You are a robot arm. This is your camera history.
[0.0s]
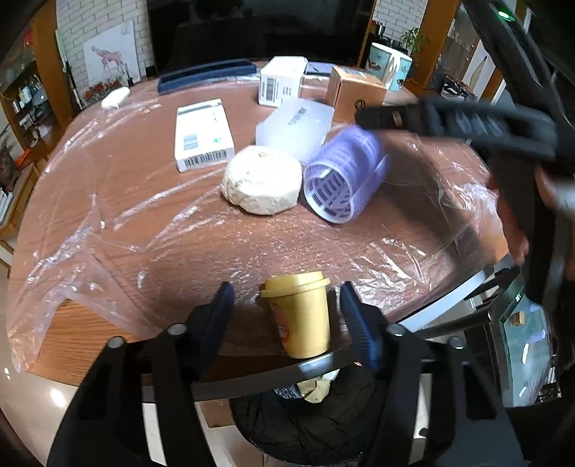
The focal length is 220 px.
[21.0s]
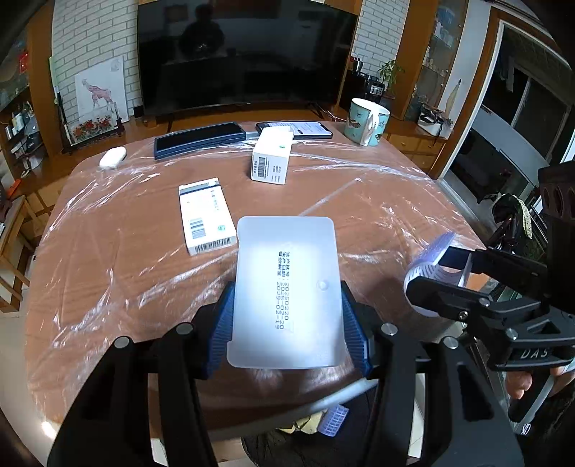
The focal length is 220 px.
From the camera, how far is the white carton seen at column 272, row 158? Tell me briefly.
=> Depth: 10.1 inches.
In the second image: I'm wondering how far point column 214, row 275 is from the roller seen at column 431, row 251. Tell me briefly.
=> Just about 7.0 inches.
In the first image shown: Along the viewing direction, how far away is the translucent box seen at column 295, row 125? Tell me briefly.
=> Approximately 6.8 inches.
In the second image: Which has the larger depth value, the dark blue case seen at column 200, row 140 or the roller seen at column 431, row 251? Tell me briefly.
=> It would be the dark blue case.
